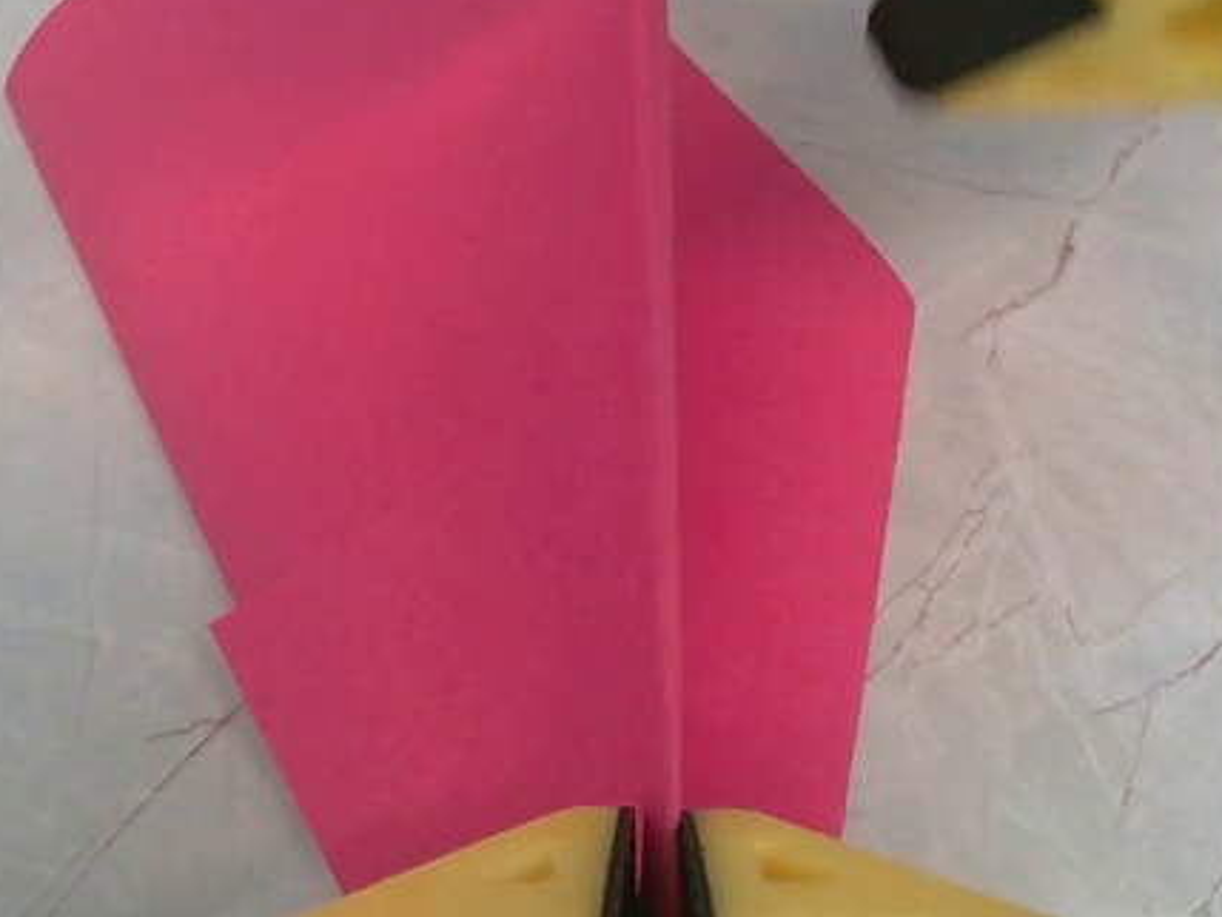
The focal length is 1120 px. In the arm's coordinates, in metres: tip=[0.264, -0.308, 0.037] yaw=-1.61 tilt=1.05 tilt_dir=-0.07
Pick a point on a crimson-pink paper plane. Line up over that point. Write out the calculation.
Crimson-pink paper plane: at (497, 388)
Where the gripper would land: (650, 894)
Error right in the image: about -0.018 m
Error up in the image: about 0.062 m
Image right, in the arm's axes = (cos(yaw), sin(yaw)) = (cos(-1.61), sin(-1.61)) = (-0.039, -0.999)
Image up, in the arm's axes = (-sin(yaw), cos(yaw)) = (0.999, -0.039)
Move = error right * image right + error up * image up = -0.018 * (-0.039, -0.999) + 0.062 * (0.999, -0.039) = (0.063, 0.016) m
Target = tip + move = (0.264, -0.308) + (0.063, 0.016) = (0.327, -0.292) m
Distance to move = sqrt(0.063^2 + 0.016^2) = 0.065 m
Lined up to begin with (within 0.02 m)? 0.065 >= 0.02, so no
